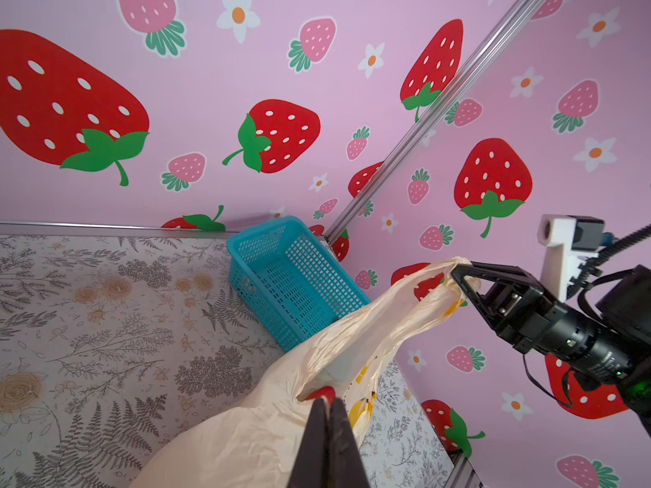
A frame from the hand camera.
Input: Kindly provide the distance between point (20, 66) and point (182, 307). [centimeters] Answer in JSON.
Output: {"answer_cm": 37.4}
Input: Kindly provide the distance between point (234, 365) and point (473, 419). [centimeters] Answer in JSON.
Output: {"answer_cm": 63.9}
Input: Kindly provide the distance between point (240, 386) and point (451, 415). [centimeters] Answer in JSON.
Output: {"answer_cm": 60.4}
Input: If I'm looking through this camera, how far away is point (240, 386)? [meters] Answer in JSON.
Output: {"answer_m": 0.491}
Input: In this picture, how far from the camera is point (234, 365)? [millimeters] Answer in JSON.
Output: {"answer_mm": 509}
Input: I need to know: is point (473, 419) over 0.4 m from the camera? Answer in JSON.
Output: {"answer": true}
